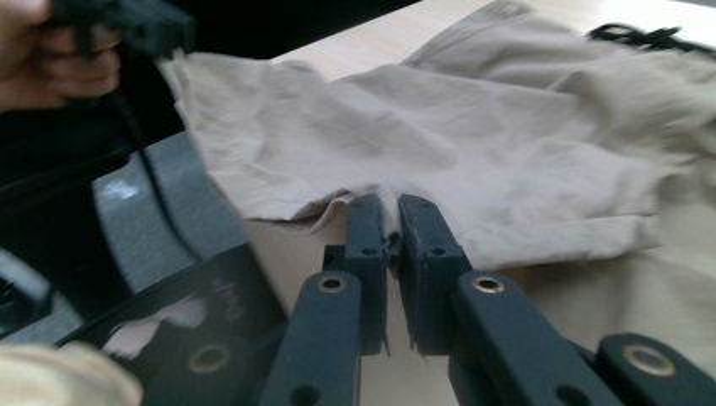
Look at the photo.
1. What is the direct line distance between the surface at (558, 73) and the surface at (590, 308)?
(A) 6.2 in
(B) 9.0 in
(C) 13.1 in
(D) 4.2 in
(B) 9.0 in
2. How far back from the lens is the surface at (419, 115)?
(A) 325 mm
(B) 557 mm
(A) 325 mm
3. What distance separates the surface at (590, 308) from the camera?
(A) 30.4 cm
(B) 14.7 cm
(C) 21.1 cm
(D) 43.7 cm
(C) 21.1 cm
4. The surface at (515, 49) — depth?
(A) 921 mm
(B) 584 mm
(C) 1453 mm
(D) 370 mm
(D) 370 mm
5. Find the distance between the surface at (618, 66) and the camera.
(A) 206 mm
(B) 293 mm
(B) 293 mm
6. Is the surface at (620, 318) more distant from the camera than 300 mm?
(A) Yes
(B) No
(B) No
